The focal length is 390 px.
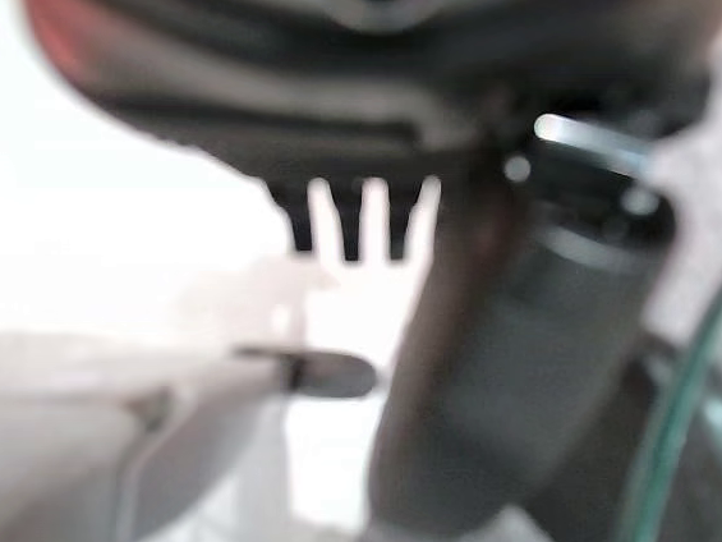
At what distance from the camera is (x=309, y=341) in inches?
20.66

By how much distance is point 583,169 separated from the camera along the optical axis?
0.049 m

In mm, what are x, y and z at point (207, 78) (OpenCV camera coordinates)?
(-17, -21, 46)

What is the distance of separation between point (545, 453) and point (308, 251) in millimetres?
159

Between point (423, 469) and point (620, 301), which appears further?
point (423, 469)

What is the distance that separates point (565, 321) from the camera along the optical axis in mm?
47

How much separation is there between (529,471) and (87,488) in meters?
0.140

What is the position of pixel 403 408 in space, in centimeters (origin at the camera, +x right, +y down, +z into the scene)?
(0.8, 2.7, 7.3)

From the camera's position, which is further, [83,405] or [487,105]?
[83,405]

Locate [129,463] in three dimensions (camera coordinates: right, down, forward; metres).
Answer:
(-0.086, 0.072, 0.143)

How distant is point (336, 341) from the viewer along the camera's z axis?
52.6cm

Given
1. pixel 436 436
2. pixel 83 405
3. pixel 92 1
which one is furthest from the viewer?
pixel 83 405

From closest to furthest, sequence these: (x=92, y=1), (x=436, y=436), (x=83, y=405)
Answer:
(x=92, y=1) < (x=436, y=436) < (x=83, y=405)

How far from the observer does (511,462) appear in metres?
0.061

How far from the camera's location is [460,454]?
2.59 inches

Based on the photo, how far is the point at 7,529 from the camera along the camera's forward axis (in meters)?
0.100

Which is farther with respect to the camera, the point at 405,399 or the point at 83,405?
the point at 83,405

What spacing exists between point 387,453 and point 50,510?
0.106 meters

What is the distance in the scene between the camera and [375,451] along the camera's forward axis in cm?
8.9

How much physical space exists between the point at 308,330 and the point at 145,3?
0.500m

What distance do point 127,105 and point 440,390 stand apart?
0.059m

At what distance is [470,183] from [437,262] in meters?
0.014

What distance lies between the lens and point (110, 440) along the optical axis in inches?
5.76
